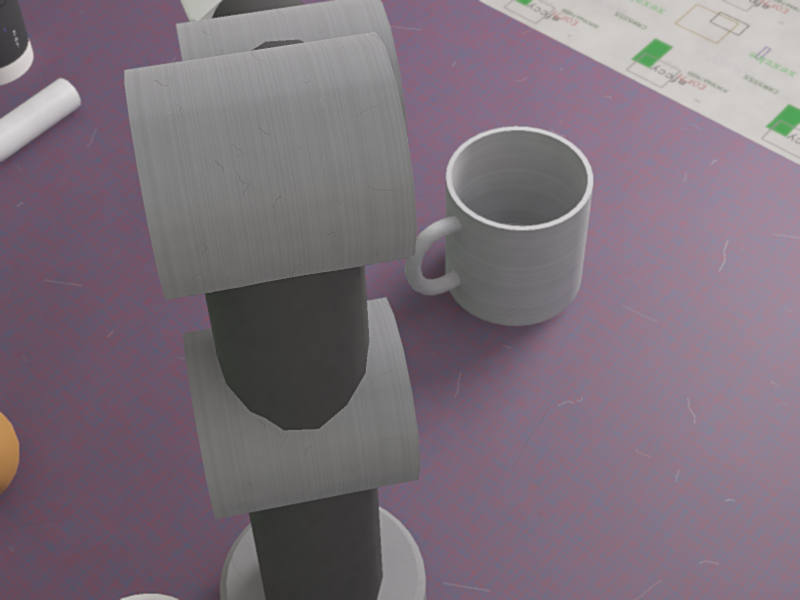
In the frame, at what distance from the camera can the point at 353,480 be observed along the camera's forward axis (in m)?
0.596

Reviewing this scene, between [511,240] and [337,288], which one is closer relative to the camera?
[337,288]

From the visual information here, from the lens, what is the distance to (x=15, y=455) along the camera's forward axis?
79.5 cm

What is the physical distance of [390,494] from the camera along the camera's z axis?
81.0cm

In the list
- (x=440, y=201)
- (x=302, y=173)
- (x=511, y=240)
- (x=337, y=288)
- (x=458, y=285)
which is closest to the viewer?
(x=302, y=173)

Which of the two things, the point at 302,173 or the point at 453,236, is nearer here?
the point at 302,173

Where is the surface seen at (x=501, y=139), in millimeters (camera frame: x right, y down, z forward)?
(65, -103, 883)

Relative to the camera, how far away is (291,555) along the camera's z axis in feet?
2.155

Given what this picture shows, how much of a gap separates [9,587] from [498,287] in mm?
341

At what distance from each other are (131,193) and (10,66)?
0.537 ft

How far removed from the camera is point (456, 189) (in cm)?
88.5

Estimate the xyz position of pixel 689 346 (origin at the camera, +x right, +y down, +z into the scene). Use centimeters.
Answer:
(18.4, 3.0, 87.7)

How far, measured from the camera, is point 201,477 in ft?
2.691

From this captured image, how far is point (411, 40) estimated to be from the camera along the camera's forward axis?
1.078 meters

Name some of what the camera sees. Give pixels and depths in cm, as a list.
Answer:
- mug (507, 256): 84.1 cm

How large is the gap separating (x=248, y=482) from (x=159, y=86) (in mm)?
187

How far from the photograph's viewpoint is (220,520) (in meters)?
0.801

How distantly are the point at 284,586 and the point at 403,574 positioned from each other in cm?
7.8
